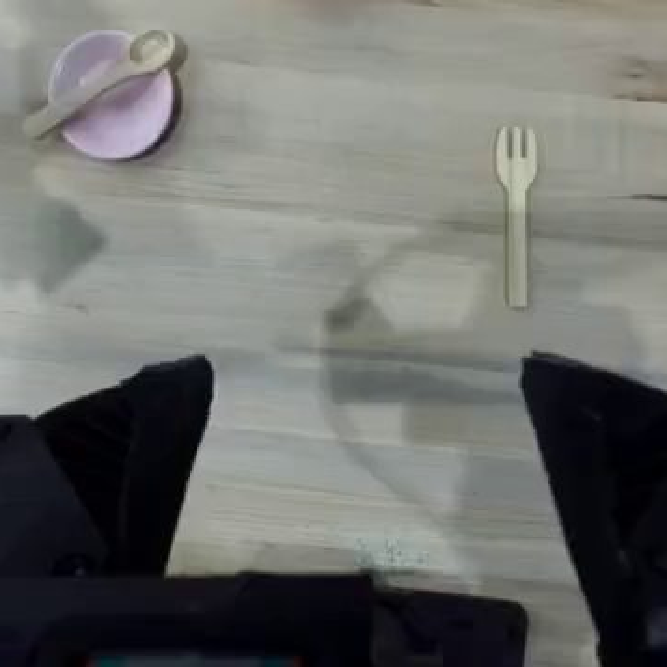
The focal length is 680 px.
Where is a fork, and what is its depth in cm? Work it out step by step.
Pixel: (517, 209)
Edge pixels: (516, 127), (516, 308)
Size in the image = 308 - 127 = 181 px
True size ≈ 11.4 cm
Depth = focal length × true size / size in the image = 680 × 11.4 / 181 = 42.8 cm
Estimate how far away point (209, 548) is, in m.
0.465
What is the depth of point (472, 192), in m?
0.435
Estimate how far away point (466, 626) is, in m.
0.451
